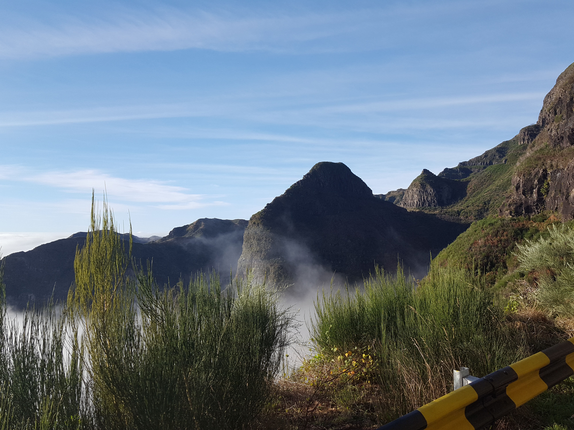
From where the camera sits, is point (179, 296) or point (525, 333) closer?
point (179, 296)

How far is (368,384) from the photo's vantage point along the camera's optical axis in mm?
4361

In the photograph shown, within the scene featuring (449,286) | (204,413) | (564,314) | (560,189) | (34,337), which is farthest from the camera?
(560,189)

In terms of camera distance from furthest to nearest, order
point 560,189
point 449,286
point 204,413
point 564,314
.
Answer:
point 560,189, point 564,314, point 449,286, point 204,413

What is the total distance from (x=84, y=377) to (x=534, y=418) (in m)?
3.48

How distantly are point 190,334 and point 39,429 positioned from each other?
109 centimetres

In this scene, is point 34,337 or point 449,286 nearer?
point 34,337

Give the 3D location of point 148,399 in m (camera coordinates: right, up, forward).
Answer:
(-0.87, -1.17, 2.61)

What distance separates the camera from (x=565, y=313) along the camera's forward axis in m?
6.01

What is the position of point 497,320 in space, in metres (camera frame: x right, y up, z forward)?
(2.43, -1.22, 4.38)

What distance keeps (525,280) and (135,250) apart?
7396 centimetres

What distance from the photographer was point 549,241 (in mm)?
14148

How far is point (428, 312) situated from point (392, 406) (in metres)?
1.14

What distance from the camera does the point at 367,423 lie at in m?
3.43

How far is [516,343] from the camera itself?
4069 mm

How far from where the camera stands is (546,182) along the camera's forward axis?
49547 mm

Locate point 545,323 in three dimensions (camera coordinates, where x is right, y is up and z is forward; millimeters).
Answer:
(3961, -1659, 5723)

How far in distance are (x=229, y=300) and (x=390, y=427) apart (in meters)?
2.47

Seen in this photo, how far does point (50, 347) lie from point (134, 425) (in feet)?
3.47

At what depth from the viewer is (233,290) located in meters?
4.40

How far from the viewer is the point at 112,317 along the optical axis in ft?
10.0

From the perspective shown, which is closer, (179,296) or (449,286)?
(179,296)

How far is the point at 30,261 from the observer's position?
8501 cm
